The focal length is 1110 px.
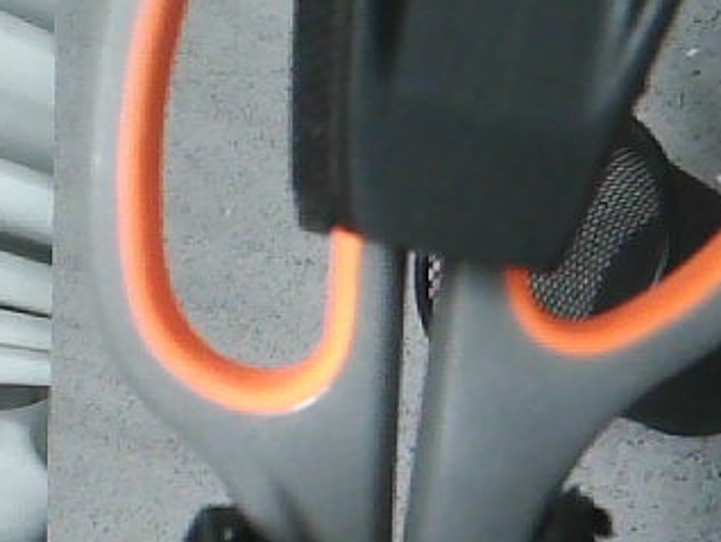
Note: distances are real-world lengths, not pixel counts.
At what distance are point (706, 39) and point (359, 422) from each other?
1.143 feet

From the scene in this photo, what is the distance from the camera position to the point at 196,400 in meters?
0.102

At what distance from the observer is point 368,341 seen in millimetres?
100

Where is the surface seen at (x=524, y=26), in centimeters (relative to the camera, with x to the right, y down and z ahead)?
(1.3, -1.9, 8.5)

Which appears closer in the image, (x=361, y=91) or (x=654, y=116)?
(x=361, y=91)

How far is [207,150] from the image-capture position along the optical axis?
0.613 m

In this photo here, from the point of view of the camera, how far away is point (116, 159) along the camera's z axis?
10.0 centimetres

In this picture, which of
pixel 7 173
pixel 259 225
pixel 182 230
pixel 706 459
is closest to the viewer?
pixel 706 459

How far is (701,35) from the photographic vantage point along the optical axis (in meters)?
0.413

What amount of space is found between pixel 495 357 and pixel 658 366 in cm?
1.5

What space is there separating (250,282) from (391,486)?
45.4 centimetres

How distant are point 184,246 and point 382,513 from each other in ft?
1.667

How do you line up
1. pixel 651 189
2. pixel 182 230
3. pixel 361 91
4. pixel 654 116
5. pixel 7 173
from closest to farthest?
1. pixel 361 91
2. pixel 651 189
3. pixel 654 116
4. pixel 182 230
5. pixel 7 173

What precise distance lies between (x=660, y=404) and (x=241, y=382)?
0.901ft

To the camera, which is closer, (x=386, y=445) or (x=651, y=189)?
(x=386, y=445)

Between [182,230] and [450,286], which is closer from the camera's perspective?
[450,286]

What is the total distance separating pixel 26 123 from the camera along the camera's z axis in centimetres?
76.1

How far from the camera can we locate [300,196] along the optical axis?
111mm

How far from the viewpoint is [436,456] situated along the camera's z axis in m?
0.102

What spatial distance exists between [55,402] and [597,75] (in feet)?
1.962

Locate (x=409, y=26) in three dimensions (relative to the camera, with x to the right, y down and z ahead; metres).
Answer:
(0.004, -0.019, 0.086)

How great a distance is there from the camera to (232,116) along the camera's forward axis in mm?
605

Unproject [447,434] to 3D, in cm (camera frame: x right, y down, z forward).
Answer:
(0.8, 1.5, 10.1)
